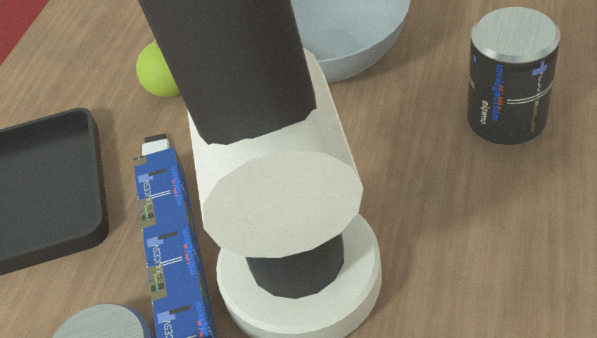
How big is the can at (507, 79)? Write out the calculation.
Actual size ≈ 12.6 cm
Edge pixels: (497, 144), (520, 7)
Apparent size = √((520 − 497)² + (144 − 7)²) = 139 px
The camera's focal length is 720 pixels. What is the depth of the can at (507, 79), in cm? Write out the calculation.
Distance from the camera = focal length × actual size ÷ apparent size = 720 × 12.6 ÷ 139 = 65.3 cm
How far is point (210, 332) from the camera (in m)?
0.553
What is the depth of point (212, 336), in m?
0.557
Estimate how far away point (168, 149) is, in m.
0.689
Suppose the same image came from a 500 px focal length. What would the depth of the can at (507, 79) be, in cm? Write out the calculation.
Distance from the camera = focal length × actual size ÷ apparent size = 500 × 12.6 ÷ 139 = 45.3 cm
